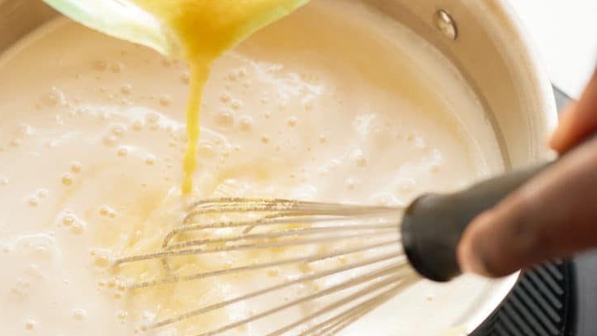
the black whisk handle at 451,221 z distance from camera: 48.8 centimetres
pixel 65,330 distance to camera: 63.3 centimetres
extra camera distance pixel 325,166 compared to pixel 191,3: 10.6 centimetres
measured depth of pixel 104,269: 64.8 centimetres
estimated 3D distance, pixel 65,330 to the black whisk handle at 451,221: 20.4 centimetres
straight-line distance pixel 191,3 to pixel 104,269: 12.6 centimetres
